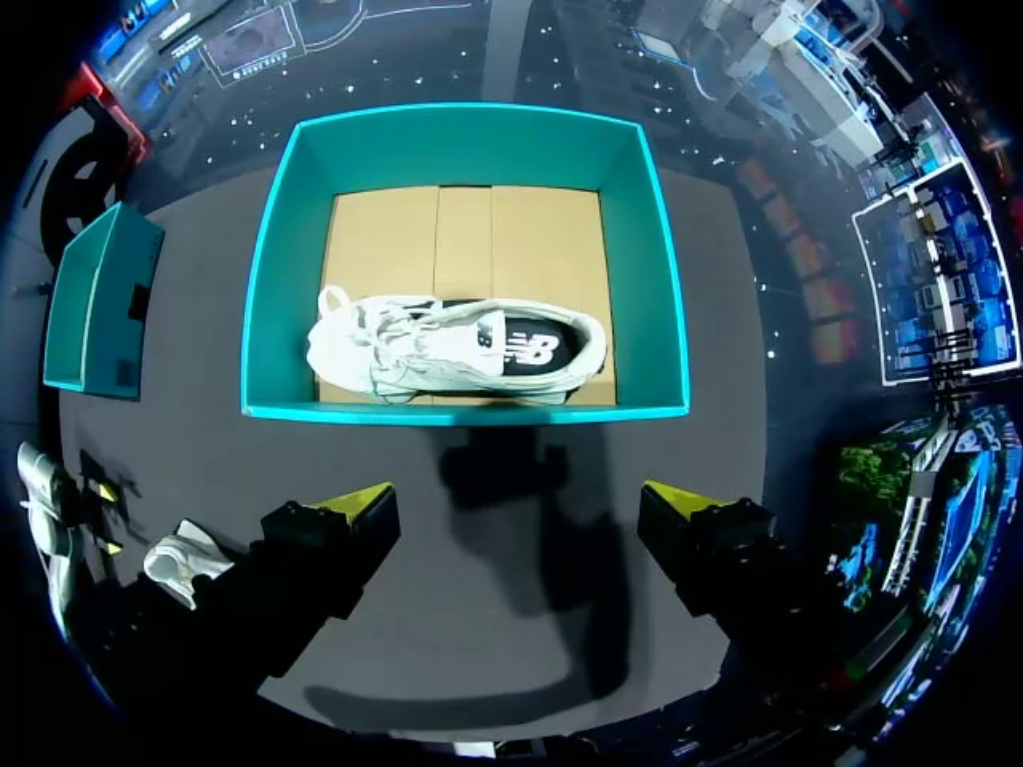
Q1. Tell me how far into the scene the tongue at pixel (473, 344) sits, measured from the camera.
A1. 27.0 cm

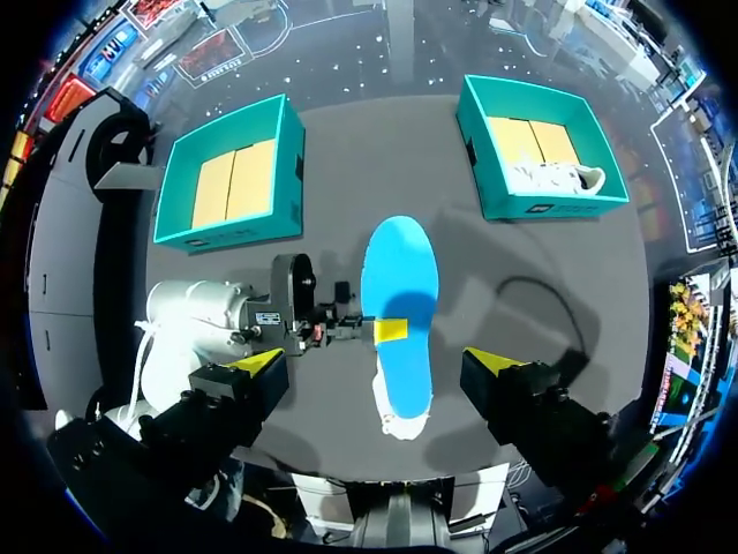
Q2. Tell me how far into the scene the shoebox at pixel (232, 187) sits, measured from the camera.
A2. 55.5 cm

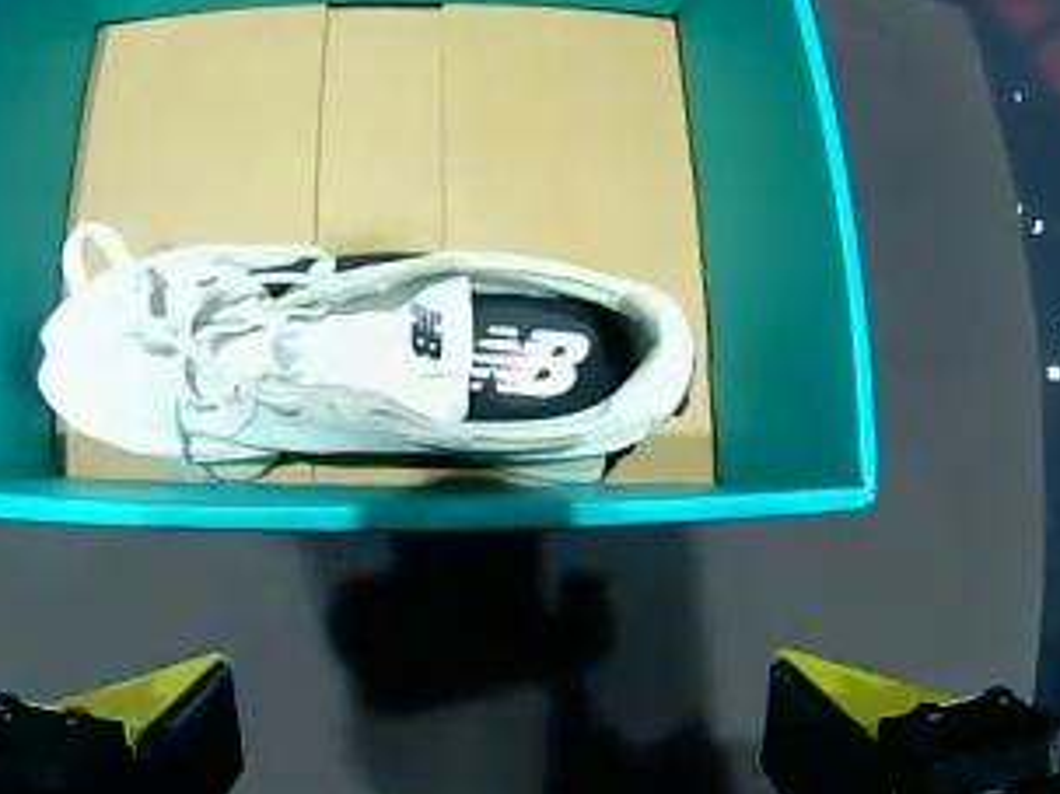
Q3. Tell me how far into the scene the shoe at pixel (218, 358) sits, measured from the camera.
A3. 26.9 cm

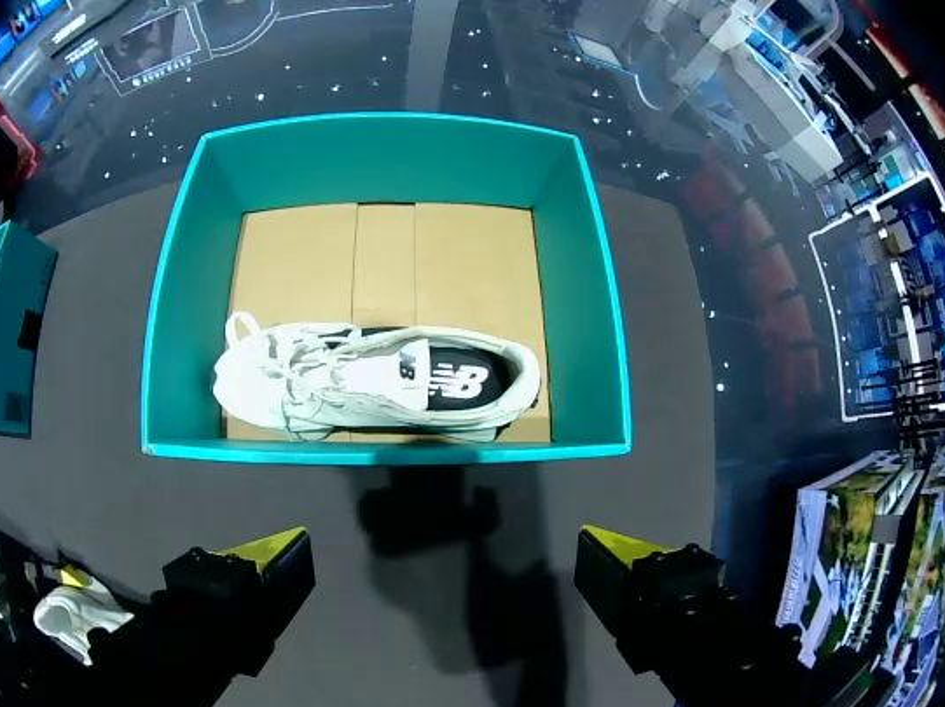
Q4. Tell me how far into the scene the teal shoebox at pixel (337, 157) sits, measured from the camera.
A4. 30.2 cm

